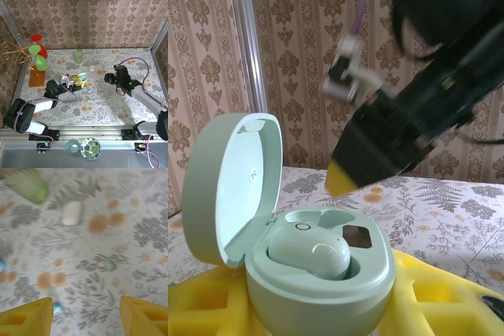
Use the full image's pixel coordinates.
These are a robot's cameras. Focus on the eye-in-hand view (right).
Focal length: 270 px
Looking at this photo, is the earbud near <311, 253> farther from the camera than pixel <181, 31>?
No
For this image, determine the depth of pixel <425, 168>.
Around 29.0 inches
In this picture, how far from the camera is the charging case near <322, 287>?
Around 2.2 inches
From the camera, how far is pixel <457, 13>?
Around 8.1 inches
